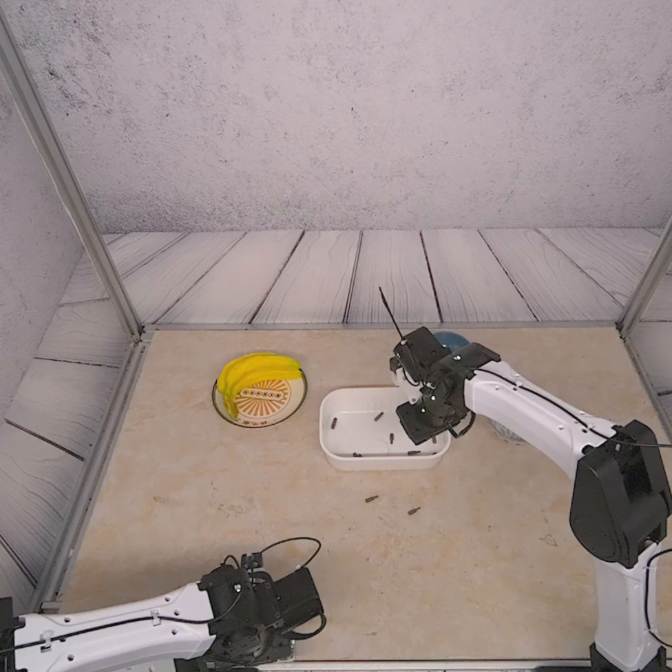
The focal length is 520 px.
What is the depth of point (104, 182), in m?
0.988
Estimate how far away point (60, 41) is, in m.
0.811
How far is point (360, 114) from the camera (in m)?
0.906
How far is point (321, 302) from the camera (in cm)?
121.6
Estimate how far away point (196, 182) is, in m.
0.996
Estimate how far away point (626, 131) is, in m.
0.925
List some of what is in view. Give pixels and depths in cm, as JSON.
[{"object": "patterned plate", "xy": [260, 404], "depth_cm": 108.3}, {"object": "yellow bananas", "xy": [237, 372], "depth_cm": 107.5}]
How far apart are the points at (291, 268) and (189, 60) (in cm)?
43.6
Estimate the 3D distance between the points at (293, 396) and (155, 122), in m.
0.570
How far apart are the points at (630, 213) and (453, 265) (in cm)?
36.2
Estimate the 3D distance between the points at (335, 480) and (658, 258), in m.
0.823
